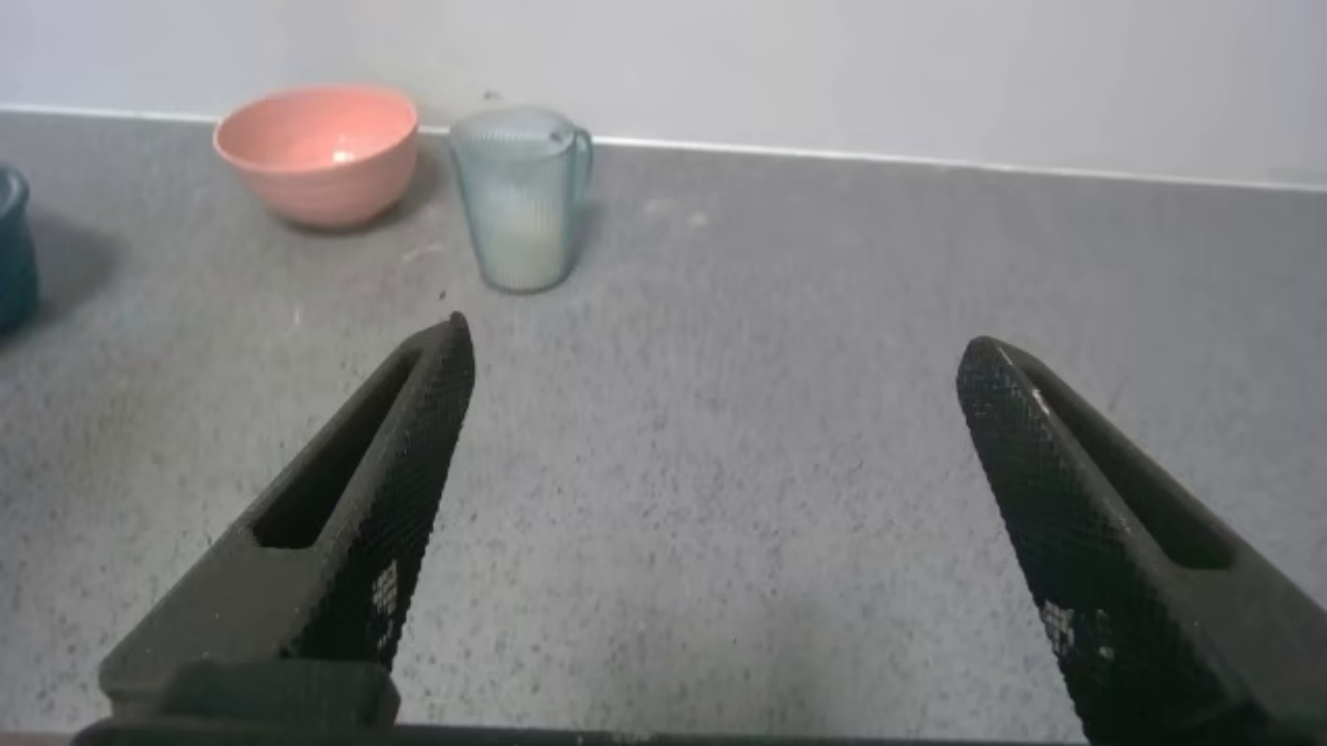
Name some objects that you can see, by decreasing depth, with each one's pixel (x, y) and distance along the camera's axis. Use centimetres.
pink bowl: [334, 156], 57.1 cm
clear glass mug: [523, 175], 42.5 cm

